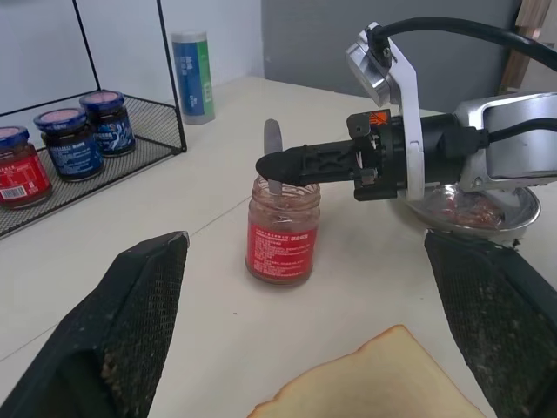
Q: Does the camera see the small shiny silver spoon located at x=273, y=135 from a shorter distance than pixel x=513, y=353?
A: no
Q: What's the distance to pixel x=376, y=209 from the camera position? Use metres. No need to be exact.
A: It's about 0.38 metres away.
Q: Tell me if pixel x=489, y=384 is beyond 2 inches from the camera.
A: yes
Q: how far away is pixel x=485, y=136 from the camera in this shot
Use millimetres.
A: Maybe 204 millimetres.
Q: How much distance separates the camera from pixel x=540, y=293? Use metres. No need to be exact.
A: Roughly 0.06 metres from the viewpoint.
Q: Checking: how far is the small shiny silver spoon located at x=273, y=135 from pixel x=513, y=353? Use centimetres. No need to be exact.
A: Somewhere around 23 centimetres.
